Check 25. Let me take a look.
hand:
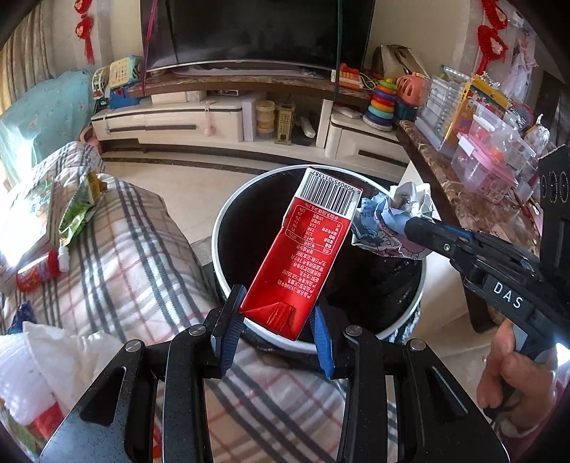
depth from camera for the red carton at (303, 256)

10.0 centimeters.

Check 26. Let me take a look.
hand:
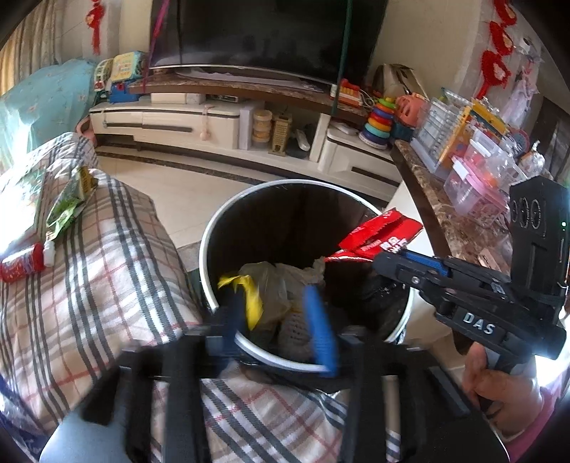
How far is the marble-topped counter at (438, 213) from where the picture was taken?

37.9 centimeters.

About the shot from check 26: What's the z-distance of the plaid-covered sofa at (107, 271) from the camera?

15.8 centimeters.

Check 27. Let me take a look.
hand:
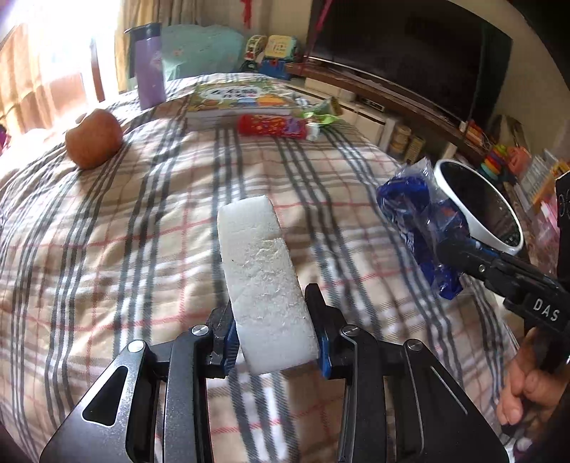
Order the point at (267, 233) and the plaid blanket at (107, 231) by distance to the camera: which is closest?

The point at (267, 233).

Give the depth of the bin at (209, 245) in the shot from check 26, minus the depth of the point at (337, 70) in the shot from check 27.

-86.5 centimeters.

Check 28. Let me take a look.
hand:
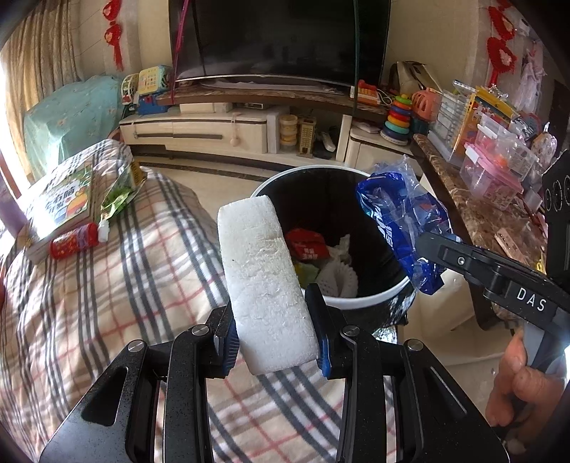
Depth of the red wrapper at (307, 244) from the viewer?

30.8 centimeters.

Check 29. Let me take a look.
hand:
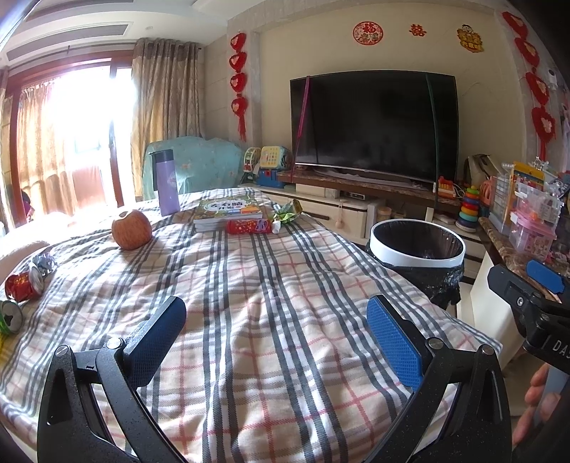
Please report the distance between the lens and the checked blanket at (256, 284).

28.8 centimeters.

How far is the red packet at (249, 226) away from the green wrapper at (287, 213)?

9.3 centimeters.

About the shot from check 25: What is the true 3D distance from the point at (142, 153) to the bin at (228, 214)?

132.4 centimeters.

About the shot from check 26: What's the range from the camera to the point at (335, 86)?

79.3 centimeters.

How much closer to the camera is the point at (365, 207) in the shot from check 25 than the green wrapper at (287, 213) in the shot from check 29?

32.9 centimeters.

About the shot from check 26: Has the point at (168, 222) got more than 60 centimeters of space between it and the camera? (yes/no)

Yes.

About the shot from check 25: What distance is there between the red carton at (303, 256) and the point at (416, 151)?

59.9 centimeters.

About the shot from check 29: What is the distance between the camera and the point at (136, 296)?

25.6 centimeters.

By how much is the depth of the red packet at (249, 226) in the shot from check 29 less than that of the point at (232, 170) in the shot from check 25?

60.5 centimeters.

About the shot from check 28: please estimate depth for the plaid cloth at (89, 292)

17.4 centimeters.

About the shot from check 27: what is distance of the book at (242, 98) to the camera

30.9 centimeters.

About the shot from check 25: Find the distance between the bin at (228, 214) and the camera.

20.2 centimeters.

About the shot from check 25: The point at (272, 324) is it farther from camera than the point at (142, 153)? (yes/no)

No.

